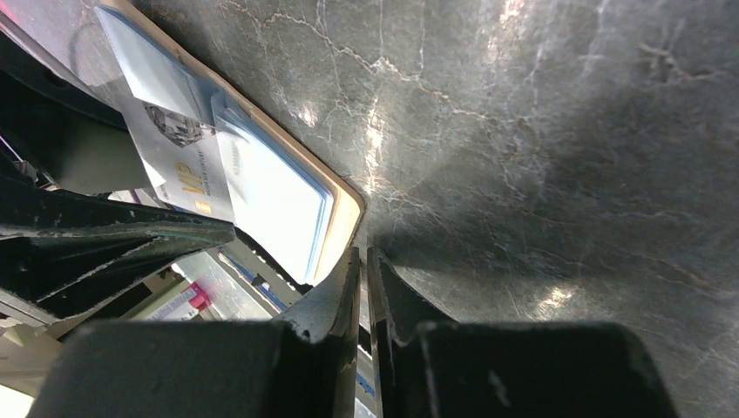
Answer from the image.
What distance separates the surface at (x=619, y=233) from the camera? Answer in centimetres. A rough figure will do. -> Roughly 7 centimetres.
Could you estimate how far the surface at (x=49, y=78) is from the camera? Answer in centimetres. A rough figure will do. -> The depth is 15 centimetres.
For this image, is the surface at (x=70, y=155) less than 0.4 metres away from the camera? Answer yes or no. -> yes
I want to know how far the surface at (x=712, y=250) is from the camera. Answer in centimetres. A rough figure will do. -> It's 6 centimetres away.
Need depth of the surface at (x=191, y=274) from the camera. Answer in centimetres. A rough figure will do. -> That's 71 centimetres.
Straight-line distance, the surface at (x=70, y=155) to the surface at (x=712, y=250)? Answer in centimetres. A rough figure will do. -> Around 22 centimetres, point to point.
